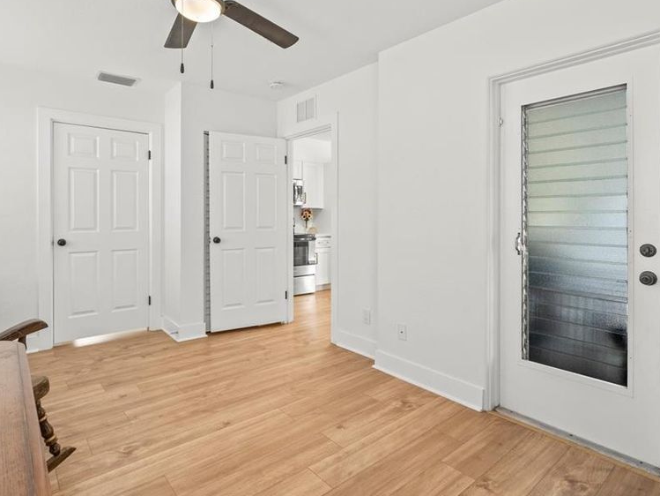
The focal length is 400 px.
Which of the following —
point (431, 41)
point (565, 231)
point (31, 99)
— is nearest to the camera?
point (565, 231)

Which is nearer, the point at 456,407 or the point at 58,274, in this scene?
the point at 456,407

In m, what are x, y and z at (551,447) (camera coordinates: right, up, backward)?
(1.18, -1.05, -2.22)

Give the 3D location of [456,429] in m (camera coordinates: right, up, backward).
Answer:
(0.73, -1.04, -2.41)

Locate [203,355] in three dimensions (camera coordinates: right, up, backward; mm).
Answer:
(-1113, -934, -3663)

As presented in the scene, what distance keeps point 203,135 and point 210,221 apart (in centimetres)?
89

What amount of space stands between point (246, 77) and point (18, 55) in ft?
5.98

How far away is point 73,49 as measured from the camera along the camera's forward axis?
10.2ft

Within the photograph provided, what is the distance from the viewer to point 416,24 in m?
2.67

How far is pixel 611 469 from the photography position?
2.04 metres

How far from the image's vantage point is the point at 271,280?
4.56 metres

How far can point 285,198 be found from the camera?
4.60 meters

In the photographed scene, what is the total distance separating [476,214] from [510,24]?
117 cm

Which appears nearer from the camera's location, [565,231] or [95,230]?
[565,231]

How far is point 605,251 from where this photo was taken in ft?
7.05

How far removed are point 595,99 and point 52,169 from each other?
171 inches

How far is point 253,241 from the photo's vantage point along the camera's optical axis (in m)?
4.41

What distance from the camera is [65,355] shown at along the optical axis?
3.68 meters

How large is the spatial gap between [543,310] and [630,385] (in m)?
0.54

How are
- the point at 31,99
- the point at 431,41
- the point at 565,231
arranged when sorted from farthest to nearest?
the point at 31,99, the point at 431,41, the point at 565,231

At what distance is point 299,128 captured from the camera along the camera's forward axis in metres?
4.28

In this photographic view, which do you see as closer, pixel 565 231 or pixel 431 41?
pixel 565 231

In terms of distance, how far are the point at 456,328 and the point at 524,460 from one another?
838 millimetres
